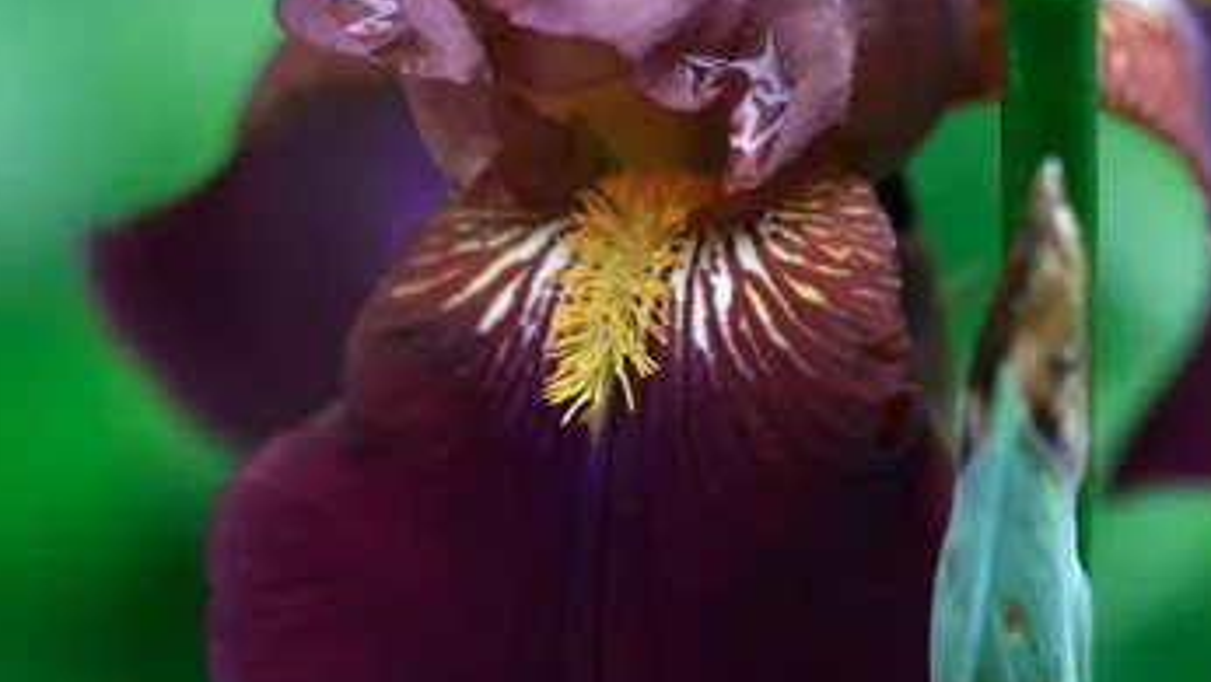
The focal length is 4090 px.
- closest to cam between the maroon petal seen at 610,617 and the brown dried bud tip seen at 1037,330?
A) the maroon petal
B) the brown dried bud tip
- B) the brown dried bud tip
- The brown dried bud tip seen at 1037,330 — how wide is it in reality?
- 7mm
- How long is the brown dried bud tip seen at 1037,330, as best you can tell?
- 21mm
